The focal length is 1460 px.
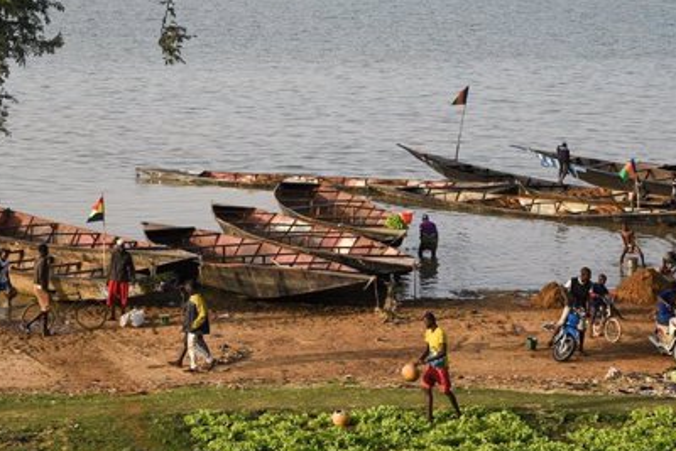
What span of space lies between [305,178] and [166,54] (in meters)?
30.0

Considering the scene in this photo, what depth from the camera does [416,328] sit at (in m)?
28.7

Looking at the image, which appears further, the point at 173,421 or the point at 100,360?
the point at 100,360

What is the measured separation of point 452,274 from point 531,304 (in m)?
5.16

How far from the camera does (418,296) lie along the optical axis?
34.6m

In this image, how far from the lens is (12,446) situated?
19.2 meters

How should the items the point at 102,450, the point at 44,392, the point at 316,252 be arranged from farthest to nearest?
the point at 316,252, the point at 44,392, the point at 102,450

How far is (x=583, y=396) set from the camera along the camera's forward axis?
2287 centimetres

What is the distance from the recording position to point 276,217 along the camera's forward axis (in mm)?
37801

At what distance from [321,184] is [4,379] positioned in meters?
19.2

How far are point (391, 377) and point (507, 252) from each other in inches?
653

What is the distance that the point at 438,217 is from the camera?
45470mm

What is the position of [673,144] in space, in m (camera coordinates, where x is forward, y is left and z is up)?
(64.67, -14.72, 3.55)

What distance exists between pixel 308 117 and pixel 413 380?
158 feet

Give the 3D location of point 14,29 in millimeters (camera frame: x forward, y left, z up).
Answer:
(15408, 3420, 2072)

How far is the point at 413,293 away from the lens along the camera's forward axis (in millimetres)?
34752

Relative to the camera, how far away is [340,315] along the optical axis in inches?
1208

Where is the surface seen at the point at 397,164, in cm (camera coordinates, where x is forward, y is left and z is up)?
(5823, -238, 242)

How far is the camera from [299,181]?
42.5 m

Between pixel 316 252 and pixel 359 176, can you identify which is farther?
pixel 359 176

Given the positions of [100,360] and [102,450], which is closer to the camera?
[102,450]

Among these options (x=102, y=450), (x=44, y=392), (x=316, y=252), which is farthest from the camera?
(x=316, y=252)

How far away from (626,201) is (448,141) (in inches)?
862
